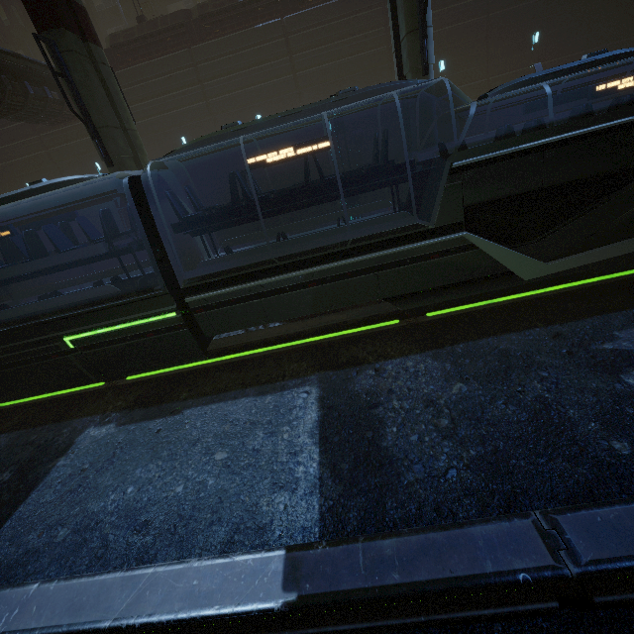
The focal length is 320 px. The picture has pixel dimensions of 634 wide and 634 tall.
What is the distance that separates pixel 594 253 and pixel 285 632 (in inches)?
376

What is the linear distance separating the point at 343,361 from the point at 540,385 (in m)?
4.54

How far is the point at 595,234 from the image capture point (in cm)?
725

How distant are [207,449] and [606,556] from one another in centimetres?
675

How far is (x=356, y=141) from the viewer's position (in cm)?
1870

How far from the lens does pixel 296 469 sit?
20.1ft

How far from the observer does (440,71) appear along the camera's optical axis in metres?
20.3

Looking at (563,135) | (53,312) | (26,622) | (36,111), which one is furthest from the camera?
(36,111)

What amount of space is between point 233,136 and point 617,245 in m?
9.39

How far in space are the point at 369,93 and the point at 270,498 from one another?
845cm

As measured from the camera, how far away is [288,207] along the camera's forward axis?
752 cm

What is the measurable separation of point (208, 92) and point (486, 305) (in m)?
21.9

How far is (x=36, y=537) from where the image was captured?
6191 millimetres

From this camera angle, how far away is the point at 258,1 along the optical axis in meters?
19.1

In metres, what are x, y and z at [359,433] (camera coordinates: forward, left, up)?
(6.53, -0.87, -2.40)

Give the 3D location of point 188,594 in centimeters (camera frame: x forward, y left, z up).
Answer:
(399, 161, -350)

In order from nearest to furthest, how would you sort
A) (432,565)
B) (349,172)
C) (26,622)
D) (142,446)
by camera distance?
(432,565) → (26,622) → (142,446) → (349,172)

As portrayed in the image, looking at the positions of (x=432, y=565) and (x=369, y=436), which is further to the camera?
(x=369, y=436)

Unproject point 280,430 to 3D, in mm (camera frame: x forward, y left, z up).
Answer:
(7137, 814, -2554)

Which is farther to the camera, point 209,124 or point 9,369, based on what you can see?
point 209,124

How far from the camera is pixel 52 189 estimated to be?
25.5 ft

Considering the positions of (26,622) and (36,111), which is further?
(36,111)

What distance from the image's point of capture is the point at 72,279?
10.3 metres
